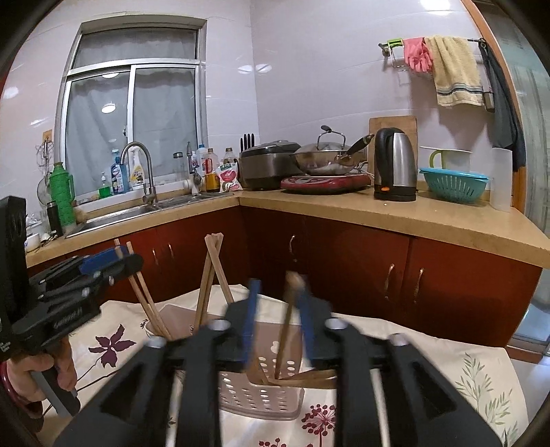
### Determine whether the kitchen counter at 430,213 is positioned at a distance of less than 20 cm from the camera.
No

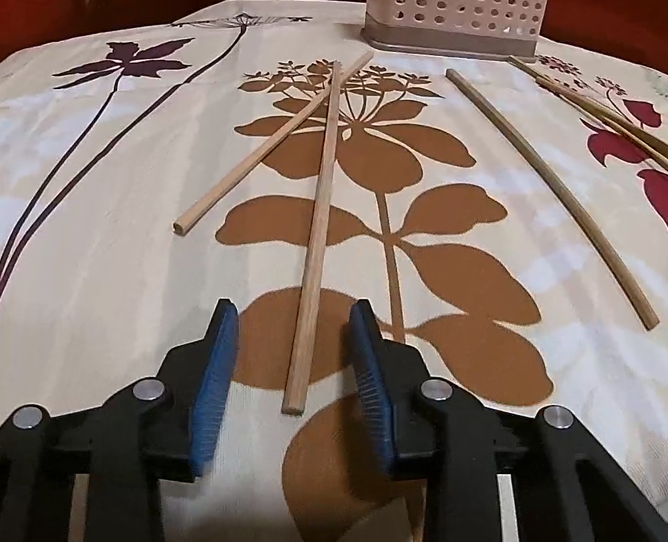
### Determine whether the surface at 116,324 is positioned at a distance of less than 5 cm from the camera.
No

